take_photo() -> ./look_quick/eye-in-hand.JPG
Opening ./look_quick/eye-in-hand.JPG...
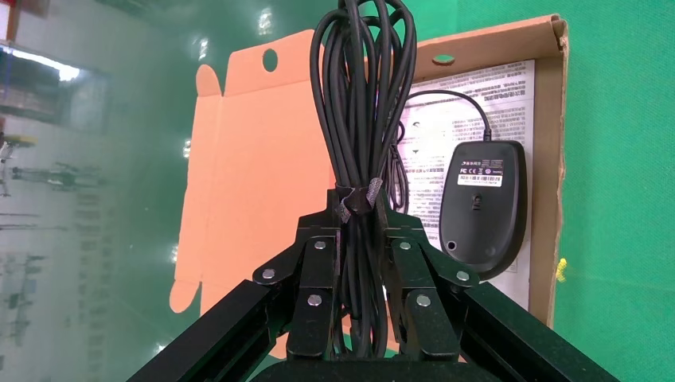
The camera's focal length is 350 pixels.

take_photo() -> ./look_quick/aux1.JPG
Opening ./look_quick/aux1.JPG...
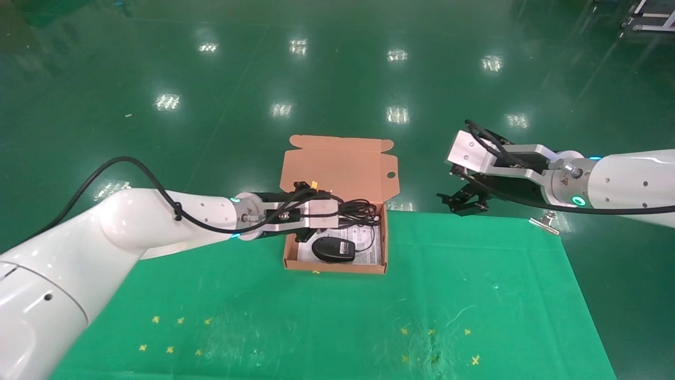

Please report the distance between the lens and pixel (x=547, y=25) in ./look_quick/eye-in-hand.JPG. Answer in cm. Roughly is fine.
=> ~21 centimetres.
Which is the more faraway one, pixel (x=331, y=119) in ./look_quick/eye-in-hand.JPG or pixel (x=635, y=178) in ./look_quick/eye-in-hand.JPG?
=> Pixel (x=635, y=178) in ./look_quick/eye-in-hand.JPG.
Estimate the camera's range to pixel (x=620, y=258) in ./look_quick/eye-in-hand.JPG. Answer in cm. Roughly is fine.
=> ~21 centimetres.
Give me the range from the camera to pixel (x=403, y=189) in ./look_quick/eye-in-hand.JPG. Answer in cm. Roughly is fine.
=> ~30 centimetres.
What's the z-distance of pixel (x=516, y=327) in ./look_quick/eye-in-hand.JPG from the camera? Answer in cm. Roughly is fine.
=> ~9 centimetres.
